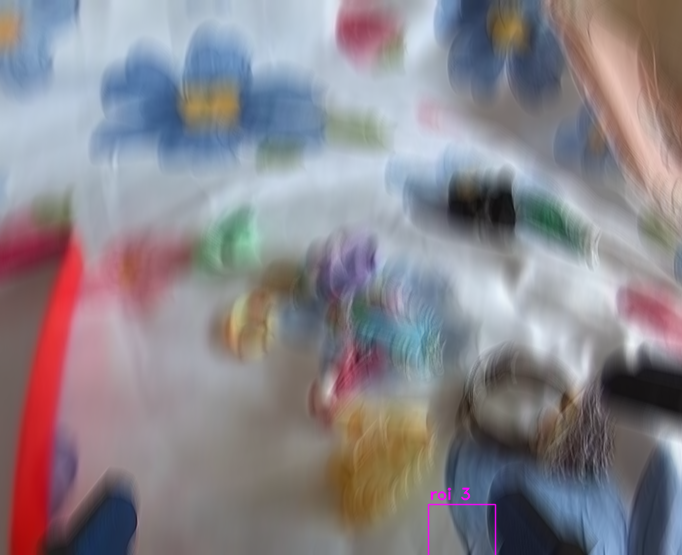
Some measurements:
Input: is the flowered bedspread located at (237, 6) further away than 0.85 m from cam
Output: nope
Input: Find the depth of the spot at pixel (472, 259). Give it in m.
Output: about 0.33 m
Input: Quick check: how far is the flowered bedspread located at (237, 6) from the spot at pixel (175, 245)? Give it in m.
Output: about 0.46 m
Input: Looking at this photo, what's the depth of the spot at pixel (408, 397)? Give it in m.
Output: about 0.23 m
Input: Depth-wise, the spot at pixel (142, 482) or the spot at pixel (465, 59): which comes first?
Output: the spot at pixel (142, 482)
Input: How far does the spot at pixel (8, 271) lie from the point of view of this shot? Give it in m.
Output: about 0.27 m
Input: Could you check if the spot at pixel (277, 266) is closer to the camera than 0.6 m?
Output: yep
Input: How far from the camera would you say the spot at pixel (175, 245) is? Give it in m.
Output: about 0.32 m
